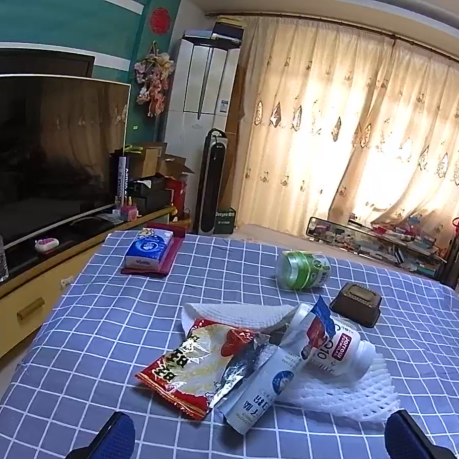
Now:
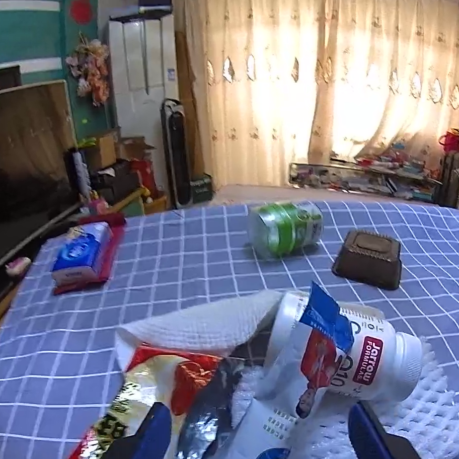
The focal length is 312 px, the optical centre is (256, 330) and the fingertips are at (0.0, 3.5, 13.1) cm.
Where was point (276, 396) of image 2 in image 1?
[291, 345]
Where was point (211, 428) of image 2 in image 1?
[241, 371]
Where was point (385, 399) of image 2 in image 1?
[348, 376]
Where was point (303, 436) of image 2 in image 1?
[296, 382]
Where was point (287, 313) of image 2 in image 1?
[301, 313]
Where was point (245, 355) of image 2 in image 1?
[269, 336]
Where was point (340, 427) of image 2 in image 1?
[319, 384]
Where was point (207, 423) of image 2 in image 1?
[239, 368]
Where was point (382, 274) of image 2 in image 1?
[364, 316]
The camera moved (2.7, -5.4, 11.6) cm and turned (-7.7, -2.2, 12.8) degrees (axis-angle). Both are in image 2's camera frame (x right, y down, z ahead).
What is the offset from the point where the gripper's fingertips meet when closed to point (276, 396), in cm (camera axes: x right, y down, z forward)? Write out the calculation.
In image 1: (291, 345)
Lens distortion: small
Without the rotation = (291, 345) rotated by (7.7, 2.2, -12.8) degrees = (301, 294)
Parallax in y = 294 - 396 = -102 px
Pixels from centre = 294 - 330 = -36 px
Depth = (focal length * move down - pixels from centre * move ahead) / parallax = (312 * (-5.4) - (-36) * 11.6) / (-102) = (-1684.8 - (-417.6)) / (-102) = -1267.2 / (-102) = 12.4 cm
Right of the camera = (x - centre x) * depth / focal length = (276 - 256) * 12.4 / 312 = 0.8 cm
Down from the camera = (y - centre y) * depth / focal length = (396 - 330) * 12.4 / 312 = 2.6 cm
Offset = (right, down, depth) - fingertips = (0.8, 2.6, 12.4) - (0.0, 3.5, 13.1) = (0.8, -0.9, -0.7) cm
Would the fingertips close on that exact spot? yes
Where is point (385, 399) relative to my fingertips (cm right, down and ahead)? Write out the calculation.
In image 1: (348, 376)
Lens distortion: significant, but it mostly cancels in the depth
Without the rotation = (348, 376) rotated by (7.7, 2.2, -12.8) degrees = (364, 311)
Parallax in y = 311 - 399 = -88 px
Pixels from centre = 311 - 330 = -19 px
Depth = (focal length * move down - pixels from centre * move ahead) / parallax = (312 * (-5.4) - (-19) * 11.6) / (-88) = (-1684.8 - (-220.4)) / (-88) = -1464.4 / (-88) = 16.6 cm
Right of the camera: about 7.5 cm
Down from the camera: about 4.0 cm
Offset = (right, down, depth) - fingertips = (7.5, 4.0, 16.6) - (0.0, 3.5, 13.1) = (7.5, 0.5, 3.5) cm
Would the fingertips close on that exact spot? no
